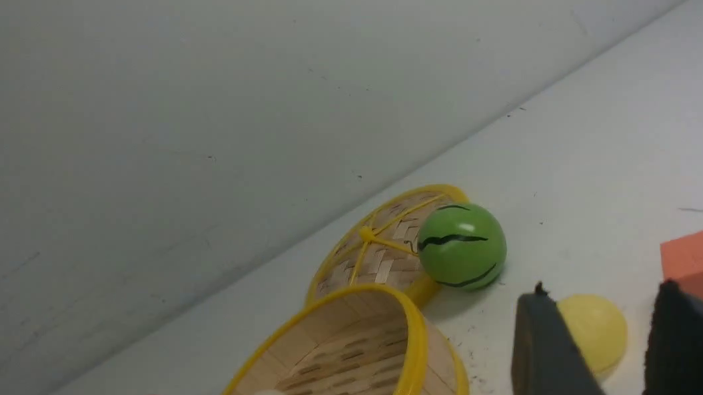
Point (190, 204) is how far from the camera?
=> About 89.3 cm.
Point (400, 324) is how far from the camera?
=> About 50.9 cm.
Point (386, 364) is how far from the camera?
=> About 48.6 cm.
